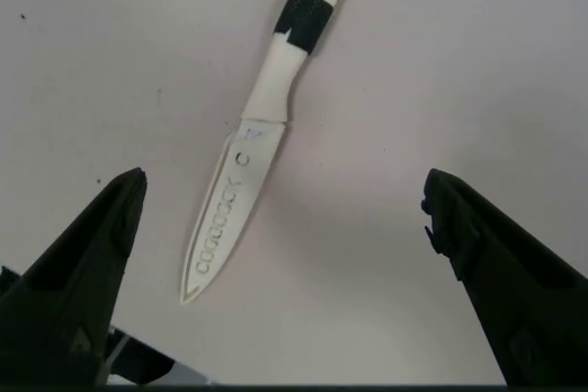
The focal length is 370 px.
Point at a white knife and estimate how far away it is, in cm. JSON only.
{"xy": [232, 206], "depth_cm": 20.0}
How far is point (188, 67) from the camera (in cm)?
19.6
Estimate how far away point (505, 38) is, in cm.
17.7
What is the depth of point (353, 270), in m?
0.202
